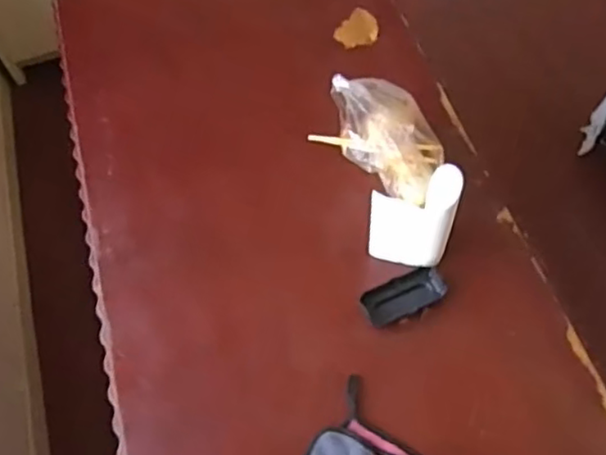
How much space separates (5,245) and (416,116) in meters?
1.131

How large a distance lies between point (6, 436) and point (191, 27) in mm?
883

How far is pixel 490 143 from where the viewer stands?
1891 millimetres

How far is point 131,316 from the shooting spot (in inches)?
34.38

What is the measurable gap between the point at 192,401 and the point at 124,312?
16.3 cm

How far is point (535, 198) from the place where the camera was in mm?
1841

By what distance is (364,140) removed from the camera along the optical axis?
2.943 ft

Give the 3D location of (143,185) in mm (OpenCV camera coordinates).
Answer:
(-236, -62, 973)

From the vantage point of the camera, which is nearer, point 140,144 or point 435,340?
point 435,340

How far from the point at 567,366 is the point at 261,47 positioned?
69.8 centimetres

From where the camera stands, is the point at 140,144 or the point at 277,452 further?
the point at 140,144

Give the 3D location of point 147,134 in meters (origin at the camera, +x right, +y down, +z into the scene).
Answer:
(-0.240, -0.144, 1.013)

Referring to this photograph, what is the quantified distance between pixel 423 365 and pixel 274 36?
627 millimetres

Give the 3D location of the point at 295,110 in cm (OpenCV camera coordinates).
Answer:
(-1.2, -17.9, 99.3)

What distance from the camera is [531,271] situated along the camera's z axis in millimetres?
846

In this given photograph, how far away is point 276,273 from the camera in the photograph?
34.41 inches

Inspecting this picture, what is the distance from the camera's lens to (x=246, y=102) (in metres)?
1.024

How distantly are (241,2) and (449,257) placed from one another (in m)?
0.628

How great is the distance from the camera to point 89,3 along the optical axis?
1.204 meters

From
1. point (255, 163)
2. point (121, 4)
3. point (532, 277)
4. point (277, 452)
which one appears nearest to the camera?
point (277, 452)

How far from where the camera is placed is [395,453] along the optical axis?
0.747 m

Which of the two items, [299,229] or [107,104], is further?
[107,104]

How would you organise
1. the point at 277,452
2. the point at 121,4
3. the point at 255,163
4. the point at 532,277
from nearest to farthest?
1. the point at 277,452
2. the point at 532,277
3. the point at 255,163
4. the point at 121,4
